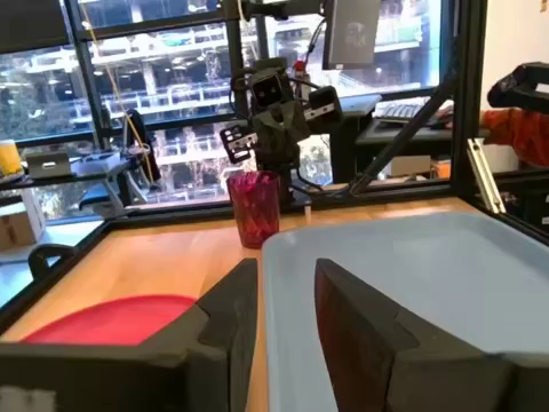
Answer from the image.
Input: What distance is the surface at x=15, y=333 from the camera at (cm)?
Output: 44.3 centimeters
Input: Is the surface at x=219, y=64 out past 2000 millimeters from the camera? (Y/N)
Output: Y
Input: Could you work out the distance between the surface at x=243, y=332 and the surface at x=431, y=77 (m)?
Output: 3.510 meters
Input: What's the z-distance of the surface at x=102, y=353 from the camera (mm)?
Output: 34 millimeters
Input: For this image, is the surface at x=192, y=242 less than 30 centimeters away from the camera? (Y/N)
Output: N
